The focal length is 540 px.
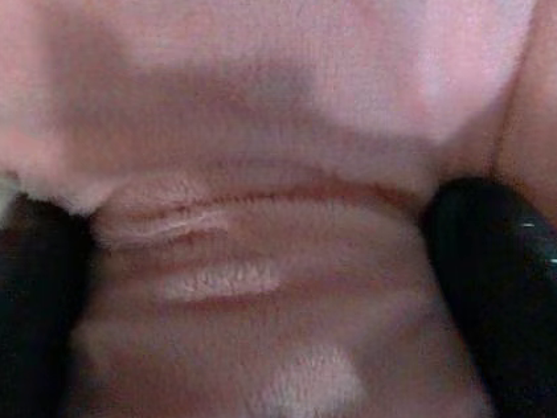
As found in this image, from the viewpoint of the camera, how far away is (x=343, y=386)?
0.074m

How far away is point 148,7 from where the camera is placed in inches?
2.52

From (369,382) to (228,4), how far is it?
5.4cm

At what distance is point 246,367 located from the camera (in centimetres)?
7.3

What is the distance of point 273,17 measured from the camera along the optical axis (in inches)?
2.69

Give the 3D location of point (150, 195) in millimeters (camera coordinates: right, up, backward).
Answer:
(-20, 2, -81)

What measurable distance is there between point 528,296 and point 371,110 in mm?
34

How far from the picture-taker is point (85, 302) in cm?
8.2

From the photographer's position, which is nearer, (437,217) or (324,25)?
(324,25)

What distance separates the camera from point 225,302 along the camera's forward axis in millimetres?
78

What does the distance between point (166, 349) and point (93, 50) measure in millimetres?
42

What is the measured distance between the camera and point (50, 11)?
62 mm

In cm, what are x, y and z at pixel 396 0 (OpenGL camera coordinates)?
(1.6, 2.9, -7.5)

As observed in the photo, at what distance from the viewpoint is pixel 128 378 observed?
7.4 centimetres

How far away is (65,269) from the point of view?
7.8 centimetres

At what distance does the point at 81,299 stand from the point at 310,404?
0.038 metres

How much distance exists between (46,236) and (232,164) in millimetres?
29

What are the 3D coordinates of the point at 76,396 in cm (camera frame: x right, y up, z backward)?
(-2.9, -2.7, -7.6)

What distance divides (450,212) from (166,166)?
0.158 ft

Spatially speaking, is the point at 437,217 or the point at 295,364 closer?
the point at 295,364
